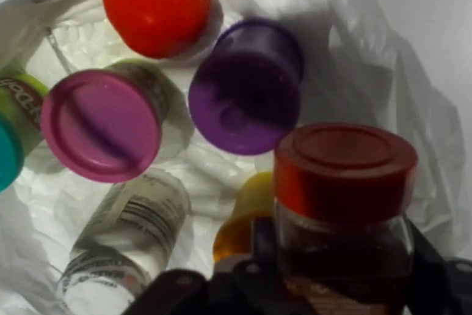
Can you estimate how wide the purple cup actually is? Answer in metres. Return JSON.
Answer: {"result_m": 0.043}
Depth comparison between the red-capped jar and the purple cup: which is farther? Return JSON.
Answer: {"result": "purple cup"}
